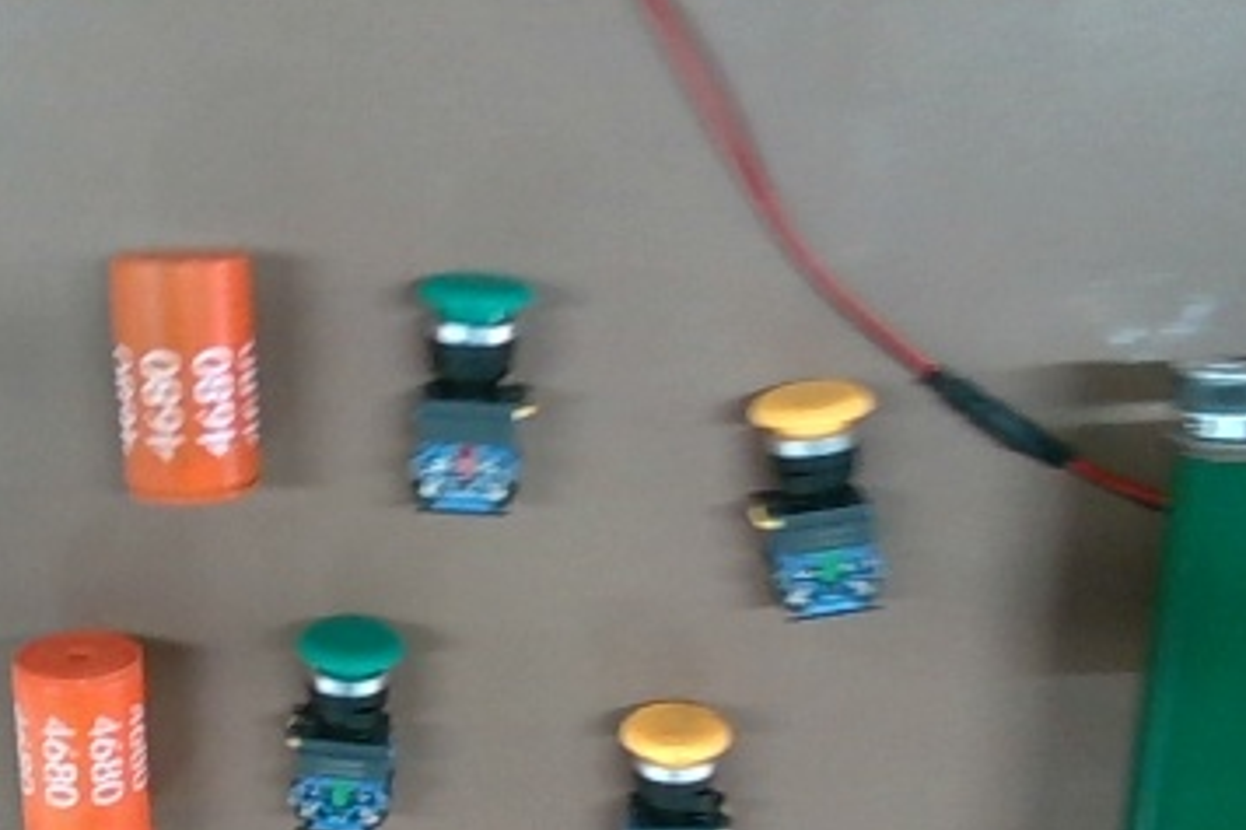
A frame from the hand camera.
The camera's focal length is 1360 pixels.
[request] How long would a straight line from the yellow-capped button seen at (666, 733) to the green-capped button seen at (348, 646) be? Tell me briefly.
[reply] Roughly 11.9 centimetres.
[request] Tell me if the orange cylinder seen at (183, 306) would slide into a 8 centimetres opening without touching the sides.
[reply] yes
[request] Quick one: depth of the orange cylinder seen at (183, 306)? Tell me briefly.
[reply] 43.5 centimetres.
